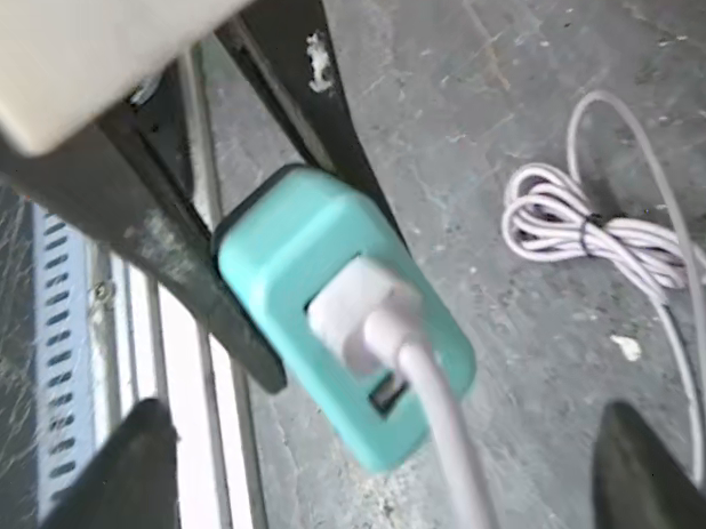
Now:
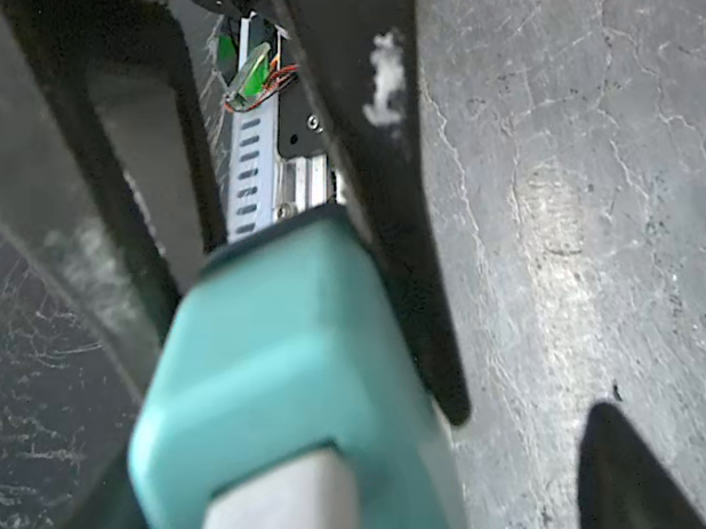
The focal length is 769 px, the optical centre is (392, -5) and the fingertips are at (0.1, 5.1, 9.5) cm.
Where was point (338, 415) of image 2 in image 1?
[361, 239]
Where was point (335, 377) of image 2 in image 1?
[353, 218]
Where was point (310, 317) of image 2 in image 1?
[327, 196]
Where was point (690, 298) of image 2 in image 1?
[487, 284]
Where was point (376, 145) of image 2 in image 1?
[321, 104]
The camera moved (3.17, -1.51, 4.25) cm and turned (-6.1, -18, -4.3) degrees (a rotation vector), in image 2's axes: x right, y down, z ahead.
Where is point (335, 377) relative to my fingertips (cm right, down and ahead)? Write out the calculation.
Match in image 1: (353, 218)
Lens distortion: small
With the camera's turn undone = (353, 218) rotated by (6.1, 18, 4.3) degrees = (583, 142)
Parallax in x = 583 - 335 = 248 px
Pixels from centre = 583 - 392 = 191 px
Depth = (focal length · move right - pixels from centre · move ahead) / parallax = (769 · 3.17 - 191 · 4.25) / 248 = (2437.73 - 811.75) / 248 = 1625.98 / 248 = 6.6 cm
Right of the camera ≈ -0.5 cm
Down from the camera ≈ 3.0 cm
Offset = (right, down, depth) - fingertips = (-0.5, 3.0, 6.6) - (0.1, 5.1, 9.5) = (-0.6, -2.1, -2.9) cm
Between the fingers? no
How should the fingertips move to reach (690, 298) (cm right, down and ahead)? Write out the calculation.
Match in image 1: (487, 284)
Lens distortion: small
With the camera's turn undone = (487, 284) rotated by (6.1, 18, 4.3) degrees = (722, 230)
Parallax in y = 230 - 298 = -68 px
Pixels from centre = 230 - (-5) = 235 px
Depth = (focal length · move down - pixels from centre · move ahead) / parallax = (769 · (-1.51) - 235 · 4.25) / (-68) = (-1161.19 - 998.75) / (-68) = -2159.94 / (-68) = 31.8 cm
Right of the camera ≈ 12.4 cm
Down from the camera ≈ 11.7 cm
Offset = (right, down, depth) - fingertips = (12.4, 11.7, 31.8) - (0.1, 5.1, 9.5) = (12.3, 6.6, 22.3) cm
Between the fingers? no
